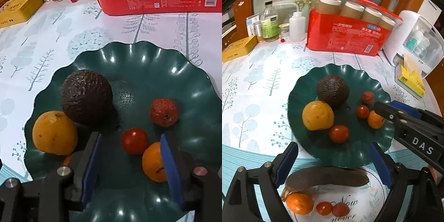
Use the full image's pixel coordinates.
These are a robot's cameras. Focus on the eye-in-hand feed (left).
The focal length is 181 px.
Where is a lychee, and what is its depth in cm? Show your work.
Location: (163, 112)
Opposite edges: (149, 112), (178, 112)
Size in pixels = 178 − 149 = 29 px
Physical size ≈ 3.0 cm
Depth = focal length × physical size ÷ size in pixels = 181 × 3.0 ÷ 29 = 18.7 cm
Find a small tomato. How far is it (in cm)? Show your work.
Location: (135, 140)
Opposite edges: (121, 141), (148, 141)
Size in pixels = 148 − 121 = 27 px
Physical size ≈ 2.7 cm
Depth = focal length × physical size ÷ size in pixels = 181 × 2.7 ÷ 27 = 18.1 cm
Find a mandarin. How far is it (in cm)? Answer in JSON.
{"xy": [151, 166], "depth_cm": 15.2}
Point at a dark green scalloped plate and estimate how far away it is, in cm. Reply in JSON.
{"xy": [192, 75], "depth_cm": 20.9}
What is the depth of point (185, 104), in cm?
20.4
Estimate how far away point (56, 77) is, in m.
0.247
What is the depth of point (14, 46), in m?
0.374
